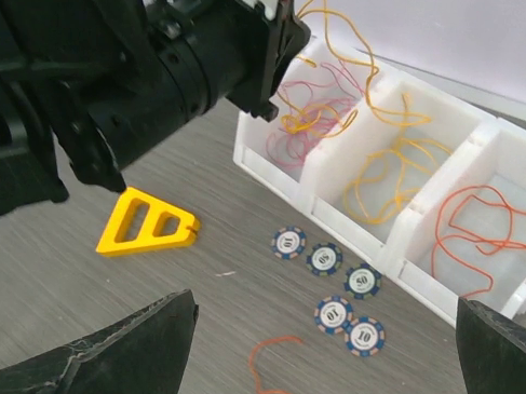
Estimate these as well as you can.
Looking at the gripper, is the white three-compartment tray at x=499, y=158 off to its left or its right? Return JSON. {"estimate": "right"}
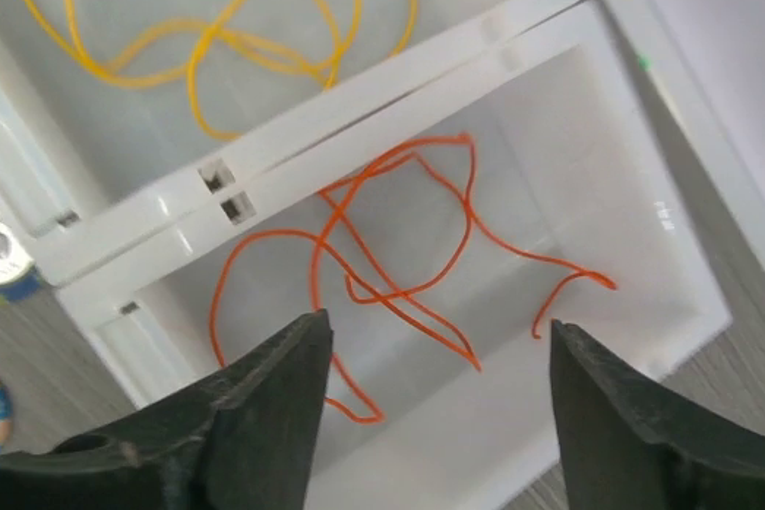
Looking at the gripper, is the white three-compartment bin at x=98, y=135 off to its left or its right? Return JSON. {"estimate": "left"}
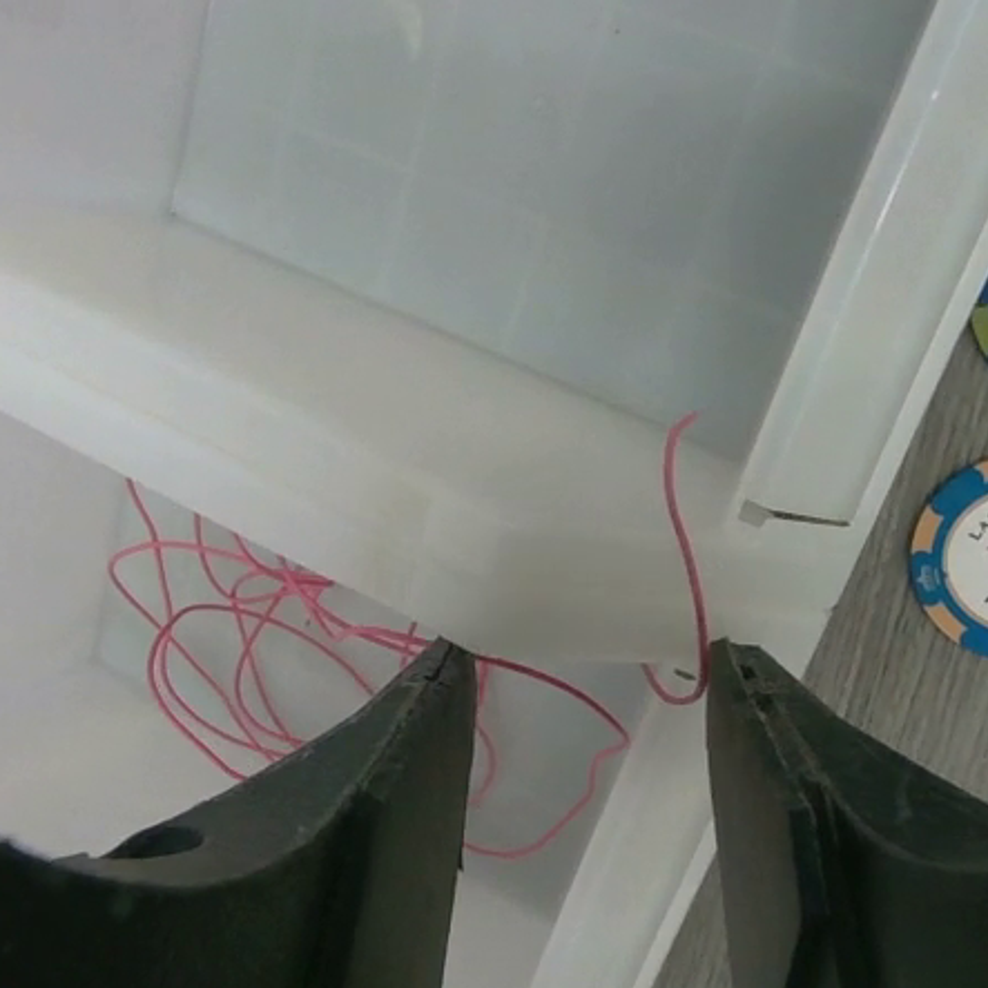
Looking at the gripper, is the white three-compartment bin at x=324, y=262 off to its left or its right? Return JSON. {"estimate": "left"}
